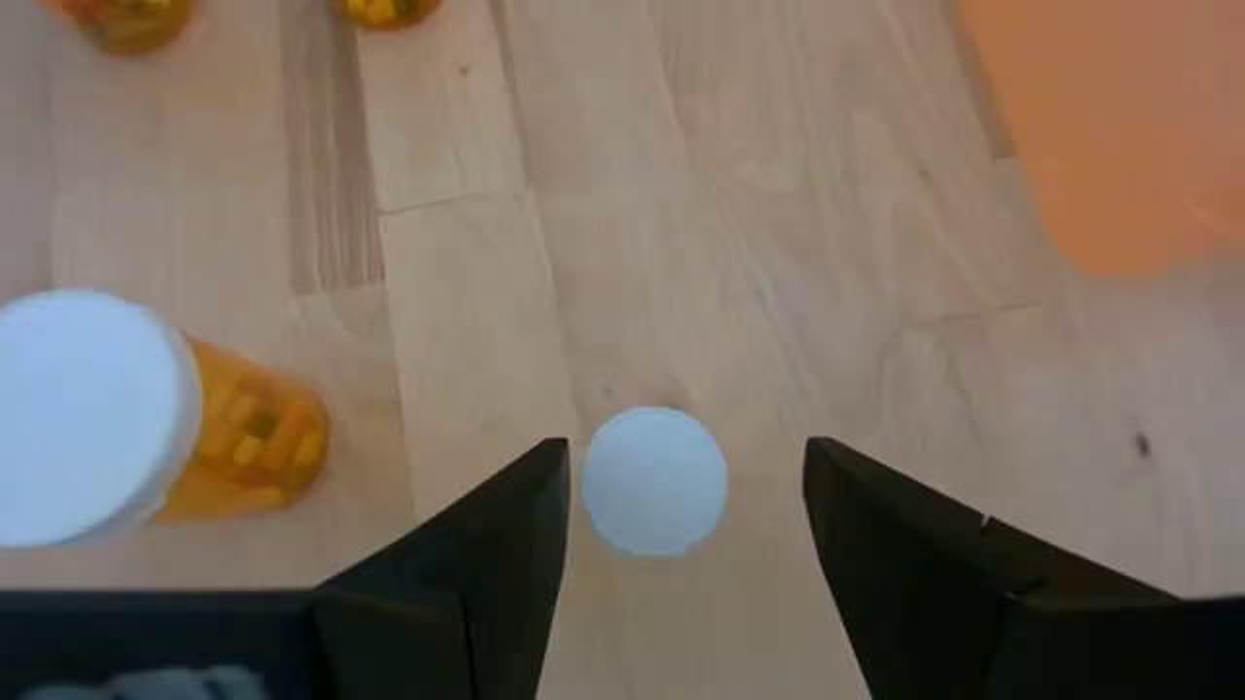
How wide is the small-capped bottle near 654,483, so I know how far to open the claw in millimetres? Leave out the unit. 25
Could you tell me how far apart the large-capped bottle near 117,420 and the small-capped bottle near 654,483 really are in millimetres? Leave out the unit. 94
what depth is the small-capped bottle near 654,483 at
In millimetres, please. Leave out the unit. 111
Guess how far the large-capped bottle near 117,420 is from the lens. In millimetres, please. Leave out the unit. 108
